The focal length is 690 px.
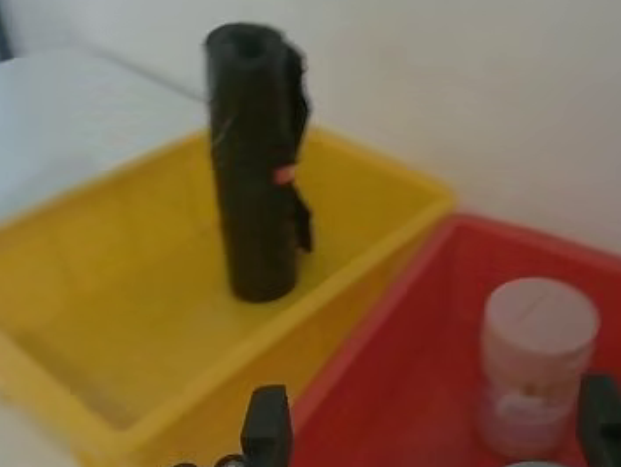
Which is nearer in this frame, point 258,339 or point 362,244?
point 258,339

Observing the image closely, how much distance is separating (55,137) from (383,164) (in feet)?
1.018

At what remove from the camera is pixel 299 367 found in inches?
13.38

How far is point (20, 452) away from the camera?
352 millimetres

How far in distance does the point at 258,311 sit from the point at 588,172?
0.715ft

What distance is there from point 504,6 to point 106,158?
333mm

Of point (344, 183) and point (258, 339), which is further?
point (344, 183)

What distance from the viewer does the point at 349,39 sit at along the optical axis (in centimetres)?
49.5

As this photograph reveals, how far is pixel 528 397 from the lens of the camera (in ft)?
0.941

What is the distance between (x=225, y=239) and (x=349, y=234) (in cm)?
8.9

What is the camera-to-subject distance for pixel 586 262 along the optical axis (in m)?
0.334

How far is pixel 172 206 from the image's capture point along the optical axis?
458 mm

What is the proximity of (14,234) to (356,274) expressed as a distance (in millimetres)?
184

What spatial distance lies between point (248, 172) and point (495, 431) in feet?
0.590

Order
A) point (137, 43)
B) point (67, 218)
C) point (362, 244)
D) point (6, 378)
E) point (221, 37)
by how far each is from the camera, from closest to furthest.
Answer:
point (6, 378), point (221, 37), point (67, 218), point (362, 244), point (137, 43)

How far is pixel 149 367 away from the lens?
1.282 feet

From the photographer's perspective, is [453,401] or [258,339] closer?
[258,339]

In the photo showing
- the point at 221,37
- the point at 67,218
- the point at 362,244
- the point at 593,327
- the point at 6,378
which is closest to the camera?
the point at 593,327

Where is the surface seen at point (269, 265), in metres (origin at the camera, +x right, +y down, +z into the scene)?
(-0.023, 0.019, 0.407)

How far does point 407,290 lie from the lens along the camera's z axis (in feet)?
1.084

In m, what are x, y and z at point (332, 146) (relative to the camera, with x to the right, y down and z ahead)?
(0.015, -0.055, 0.441)

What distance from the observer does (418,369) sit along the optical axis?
0.369 m

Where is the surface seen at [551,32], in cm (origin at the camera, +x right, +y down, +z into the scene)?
(13.8, -11.6, 38.5)
